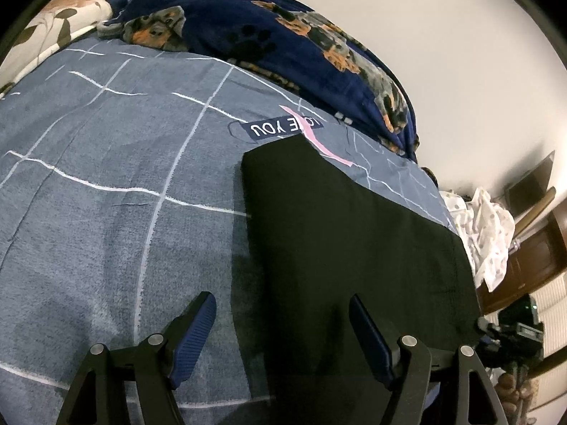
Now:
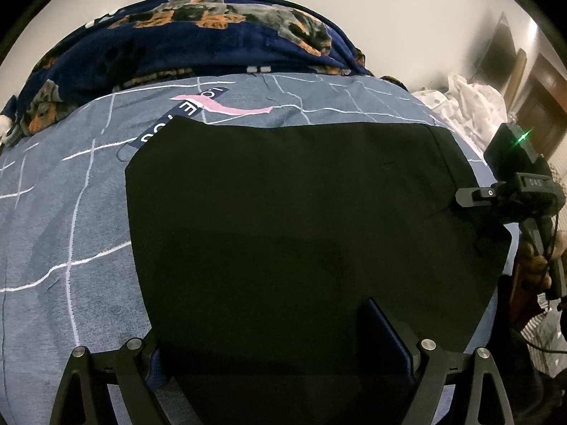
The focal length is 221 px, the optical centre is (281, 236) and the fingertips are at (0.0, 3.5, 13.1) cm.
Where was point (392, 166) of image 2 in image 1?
[417, 249]
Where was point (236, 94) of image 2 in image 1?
[326, 134]
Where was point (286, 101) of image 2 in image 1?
[359, 162]
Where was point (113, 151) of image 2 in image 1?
[225, 121]
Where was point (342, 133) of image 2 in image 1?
[398, 212]
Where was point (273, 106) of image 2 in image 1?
[352, 162]
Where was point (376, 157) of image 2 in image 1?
[410, 238]
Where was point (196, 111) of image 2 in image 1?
[297, 131]
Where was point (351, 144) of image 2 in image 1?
[399, 222]
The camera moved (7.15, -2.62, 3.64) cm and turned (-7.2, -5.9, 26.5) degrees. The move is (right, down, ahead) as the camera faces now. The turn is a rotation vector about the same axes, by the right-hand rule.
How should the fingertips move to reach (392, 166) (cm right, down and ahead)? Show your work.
Same point in image 1: (417, 249)
Lens distortion: too large to triangulate
Depth by eye ≈ 15.8 cm
Right of the camera ≈ 9.1 cm
Down from the camera ≈ -5.7 cm
Offset = (right, down, depth) − fingertips = (9.1, -5.7, 15.8) − (0.0, 3.5, 13.1) = (9.1, -9.2, 2.7) cm
If I closed now, would that point be between the fingertips? no
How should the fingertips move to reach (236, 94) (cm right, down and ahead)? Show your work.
Same point in image 1: (326, 134)
Lens distortion: too large to triangulate
Depth by eye ≈ 23.8 cm
Right of the camera ≈ -5.8 cm
Down from the camera ≈ -18.3 cm
Offset = (right, down, depth) − fingertips = (-5.8, -18.3, 23.8) − (0.0, 3.5, 13.1) = (-5.8, -21.8, 10.7) cm
If I closed now, would that point be between the fingertips? no
